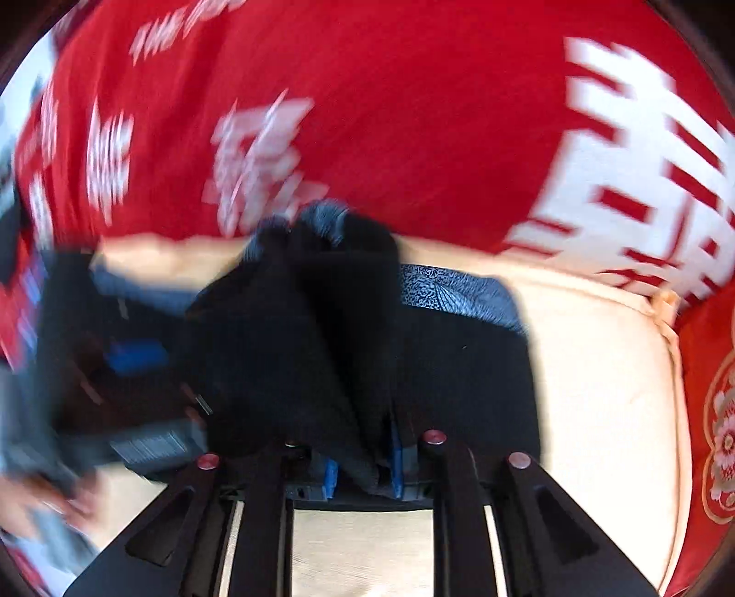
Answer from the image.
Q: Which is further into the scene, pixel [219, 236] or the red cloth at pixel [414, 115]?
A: Pixel [219, 236]
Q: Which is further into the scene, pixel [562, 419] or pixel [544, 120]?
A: Pixel [562, 419]
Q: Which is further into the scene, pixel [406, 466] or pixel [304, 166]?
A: Pixel [304, 166]
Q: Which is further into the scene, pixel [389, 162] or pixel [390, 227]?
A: Pixel [390, 227]
